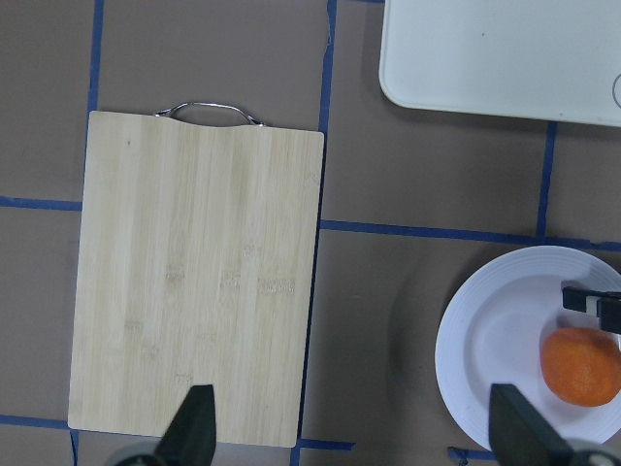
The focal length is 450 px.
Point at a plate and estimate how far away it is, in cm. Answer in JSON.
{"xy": [506, 310], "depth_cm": 47.8}
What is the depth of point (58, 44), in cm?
46.3
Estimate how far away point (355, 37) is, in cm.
46.6
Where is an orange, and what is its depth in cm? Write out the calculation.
Pixel: (580, 358)
Edges: (580, 328), (580, 405)
Apparent span = 405 - 328 = 77 px
Physical span ≈ 7.3 cm
Depth = focal length · physical span / apparent span = 450 · 7.3 / 77 = 42.7 cm
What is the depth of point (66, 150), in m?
0.469
